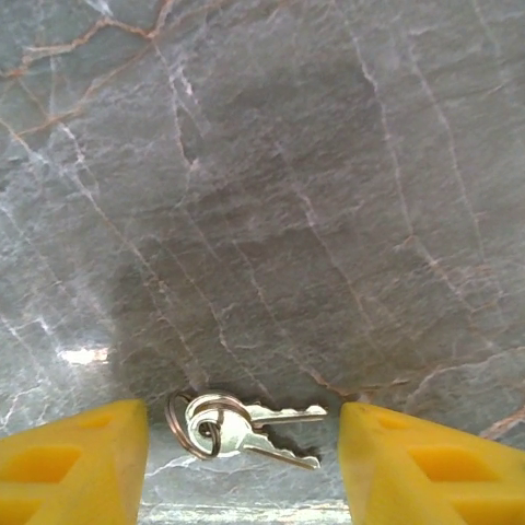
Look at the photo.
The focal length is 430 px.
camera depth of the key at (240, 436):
4 inches
